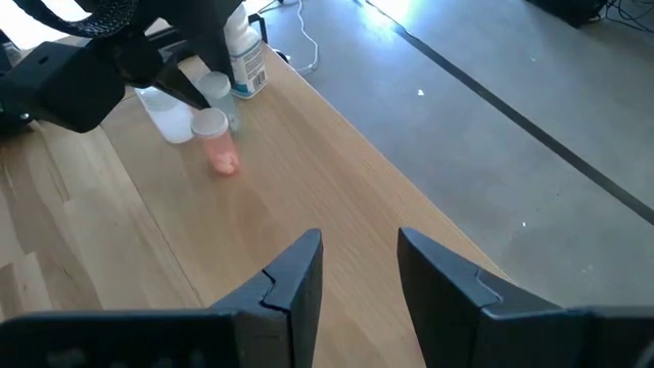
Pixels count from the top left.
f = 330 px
Question: If the screen darkens row by row starting at the bottom, which of the white cap seen at (209,124) or the white bottle seen at (241,36) goes dark first?
Answer: The white cap.

Question: To slide the white cap seen at (209,124) to the nearest side edge of the photo, which way should it move, left or right?
Answer: Left.

Question: If the white cap seen at (209,124) were pushed to the left in the image, would it end up nearer the photo's centre?
Answer: No.

Question: To approach the white bottle seen at (241,36) from its side facing away from the gripper, should you come in from the left or right, in the camera's view?
Answer: Left.

